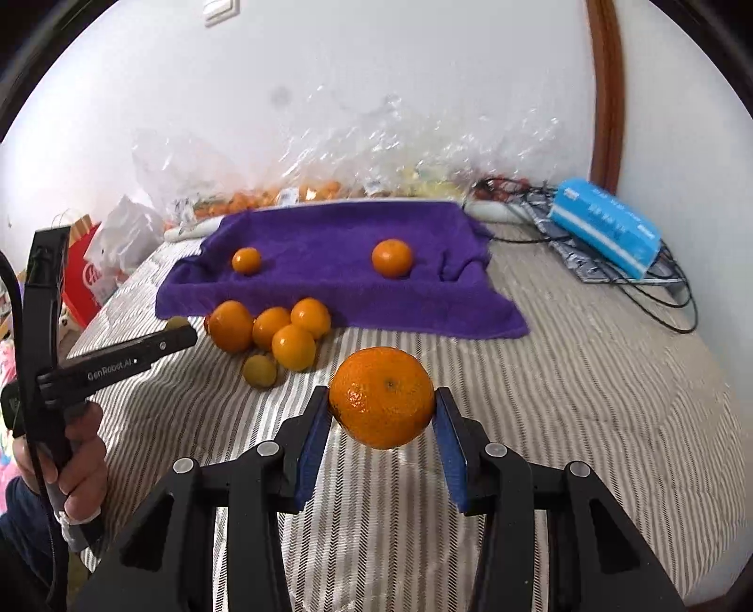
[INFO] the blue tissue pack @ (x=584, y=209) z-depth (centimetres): 28
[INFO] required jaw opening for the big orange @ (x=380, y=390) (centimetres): 4
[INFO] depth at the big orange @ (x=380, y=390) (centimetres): 10
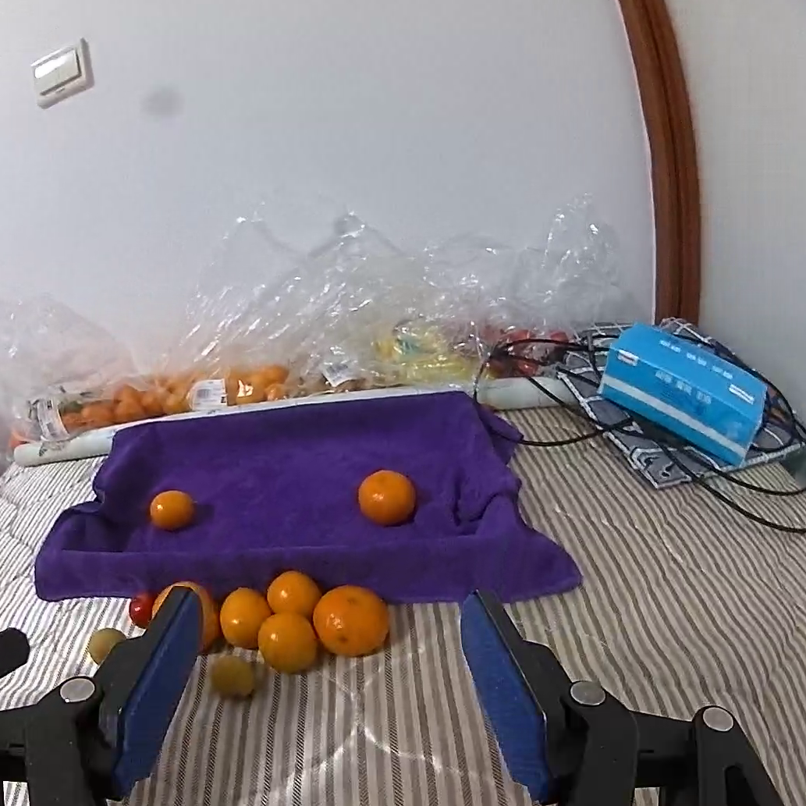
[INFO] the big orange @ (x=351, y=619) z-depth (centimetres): 25
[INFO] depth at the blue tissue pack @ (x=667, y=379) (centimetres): 33
